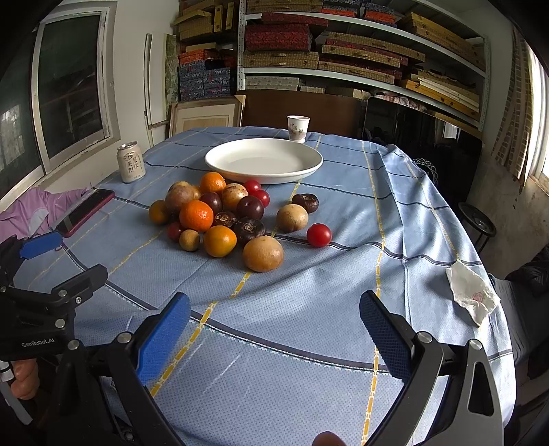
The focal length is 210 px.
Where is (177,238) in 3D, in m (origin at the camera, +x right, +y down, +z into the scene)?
(-0.131, 0.006, 0.259)

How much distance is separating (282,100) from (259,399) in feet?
5.123

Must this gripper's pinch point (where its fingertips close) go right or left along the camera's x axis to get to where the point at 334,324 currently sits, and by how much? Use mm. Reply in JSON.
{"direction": "right", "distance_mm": 53}

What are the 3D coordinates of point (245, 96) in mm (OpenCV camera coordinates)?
(-221, -987, 1281)

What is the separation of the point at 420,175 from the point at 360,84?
114.1 centimetres

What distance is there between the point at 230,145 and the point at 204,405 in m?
0.530

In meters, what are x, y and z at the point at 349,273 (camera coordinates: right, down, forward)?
(0.084, 0.045, 0.230)

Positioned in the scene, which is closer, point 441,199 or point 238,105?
point 441,199

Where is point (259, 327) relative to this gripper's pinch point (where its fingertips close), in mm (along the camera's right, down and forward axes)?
(-16, 45, 43)

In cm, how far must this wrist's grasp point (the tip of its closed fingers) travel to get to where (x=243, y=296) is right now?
6.7

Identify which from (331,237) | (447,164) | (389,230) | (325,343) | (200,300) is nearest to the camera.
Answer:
(325,343)

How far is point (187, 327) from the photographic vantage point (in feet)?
0.515

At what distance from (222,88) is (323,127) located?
0.862 m

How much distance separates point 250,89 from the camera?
1.300 m

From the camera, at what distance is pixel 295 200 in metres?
0.329

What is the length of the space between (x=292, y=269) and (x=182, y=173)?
35.4cm

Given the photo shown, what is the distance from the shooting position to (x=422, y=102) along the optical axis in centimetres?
103.3

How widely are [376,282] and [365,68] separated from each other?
1.499 metres

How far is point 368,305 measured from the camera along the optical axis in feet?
0.323

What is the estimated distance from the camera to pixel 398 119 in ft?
3.408

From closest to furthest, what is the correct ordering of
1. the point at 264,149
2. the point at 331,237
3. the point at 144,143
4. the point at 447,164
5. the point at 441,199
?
the point at 331,237
the point at 441,199
the point at 264,149
the point at 447,164
the point at 144,143

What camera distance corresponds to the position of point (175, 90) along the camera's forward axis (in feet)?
4.503

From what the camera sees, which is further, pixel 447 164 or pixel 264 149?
pixel 447 164

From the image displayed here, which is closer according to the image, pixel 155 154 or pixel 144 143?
pixel 155 154

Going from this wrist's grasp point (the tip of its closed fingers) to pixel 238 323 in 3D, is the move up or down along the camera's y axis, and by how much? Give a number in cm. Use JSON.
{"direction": "down", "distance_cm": 4.1}

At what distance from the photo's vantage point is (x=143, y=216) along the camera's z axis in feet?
1.015

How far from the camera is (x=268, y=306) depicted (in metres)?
0.184
